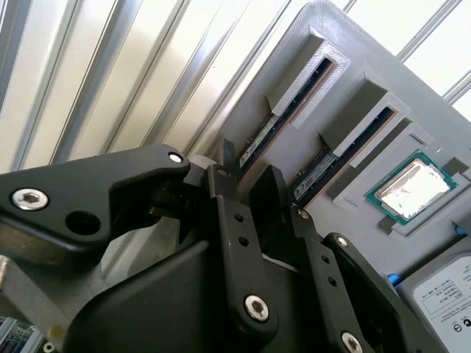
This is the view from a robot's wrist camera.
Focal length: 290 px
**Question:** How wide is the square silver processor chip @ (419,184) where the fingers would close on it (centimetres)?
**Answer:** 3.2

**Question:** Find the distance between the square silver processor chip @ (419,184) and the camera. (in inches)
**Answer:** 6.2

